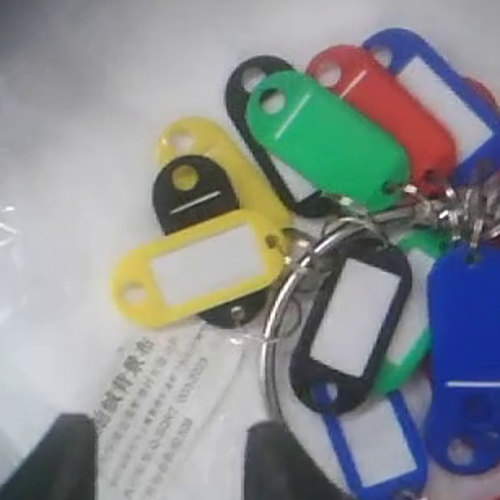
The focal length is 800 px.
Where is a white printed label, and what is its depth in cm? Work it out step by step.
Location: (168, 383)
Endpoints: (108, 485), (201, 322)
Size in pixels = sqrt((201 - 108)^2 + (485 - 322)^2) = 188 px
Actual size: about 5.0 cm
Distance = focal length * actual size / size in pixels = 800 * 5.0 / 188 = 21.3 cm
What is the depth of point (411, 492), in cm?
21.5
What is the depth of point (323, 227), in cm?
22.5
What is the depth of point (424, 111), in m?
0.217
